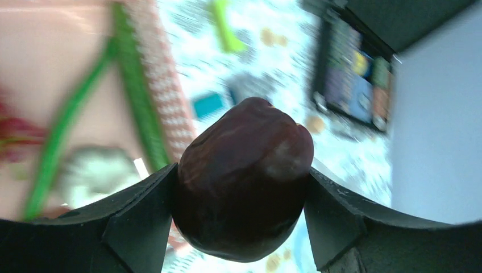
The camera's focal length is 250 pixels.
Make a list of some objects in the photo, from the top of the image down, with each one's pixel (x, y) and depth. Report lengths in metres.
1. black box: [376, 31]; 0.578 m
2. green plastic tool: [229, 43]; 0.361 m
3. pink tray: [47, 47]; 0.251 m
4. green plastic tool: [129, 58]; 0.273 m
5. teal eraser: [203, 107]; 0.349 m
6. red vegetable: [15, 133]; 0.215 m
7. white garlic bulb: [91, 174]; 0.253 m

